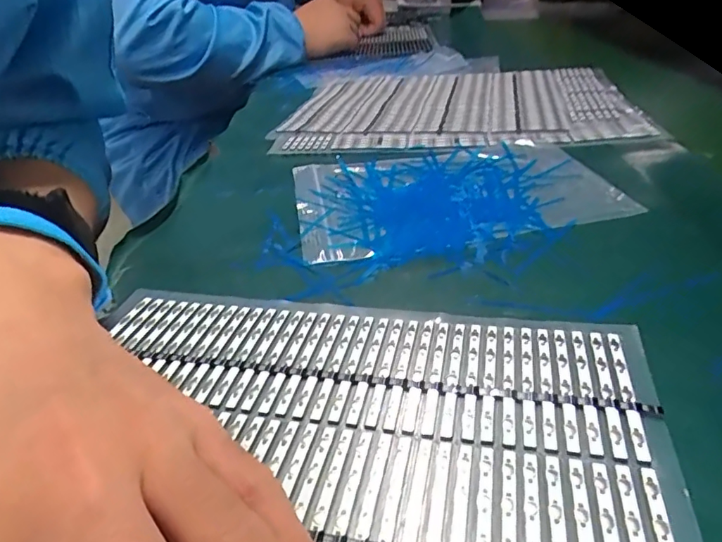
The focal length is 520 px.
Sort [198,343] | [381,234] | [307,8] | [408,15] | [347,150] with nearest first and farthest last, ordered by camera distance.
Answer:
[198,343]
[381,234]
[347,150]
[307,8]
[408,15]

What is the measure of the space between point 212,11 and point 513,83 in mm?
390

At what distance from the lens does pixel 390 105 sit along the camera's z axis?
0.53 m

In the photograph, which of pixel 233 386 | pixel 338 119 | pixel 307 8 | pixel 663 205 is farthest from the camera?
pixel 307 8

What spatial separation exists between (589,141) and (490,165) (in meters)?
0.09

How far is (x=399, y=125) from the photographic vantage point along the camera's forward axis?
18.29 inches

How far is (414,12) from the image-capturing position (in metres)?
1.08

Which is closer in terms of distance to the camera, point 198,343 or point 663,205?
point 198,343

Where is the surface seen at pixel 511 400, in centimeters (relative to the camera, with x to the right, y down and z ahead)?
(5.2, 4.5, 18.1)

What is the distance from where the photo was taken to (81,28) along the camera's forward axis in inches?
10.59

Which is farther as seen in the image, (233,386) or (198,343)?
(198,343)

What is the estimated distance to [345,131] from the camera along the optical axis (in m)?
0.46

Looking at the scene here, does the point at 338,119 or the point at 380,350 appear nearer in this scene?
the point at 380,350

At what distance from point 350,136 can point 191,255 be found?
0.21m

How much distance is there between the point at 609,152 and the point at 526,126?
0.07 metres

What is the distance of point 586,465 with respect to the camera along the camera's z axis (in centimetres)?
15.8

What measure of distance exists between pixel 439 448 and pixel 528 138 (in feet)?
1.00

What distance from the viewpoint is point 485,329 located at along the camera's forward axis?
21.5 cm

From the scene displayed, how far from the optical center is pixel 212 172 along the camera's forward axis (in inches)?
15.99

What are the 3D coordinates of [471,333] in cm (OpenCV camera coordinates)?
(4.5, 2.6, 21.4)

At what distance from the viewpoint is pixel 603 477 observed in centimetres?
15.4

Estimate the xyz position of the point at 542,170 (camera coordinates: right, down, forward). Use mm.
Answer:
(122, -67, 350)
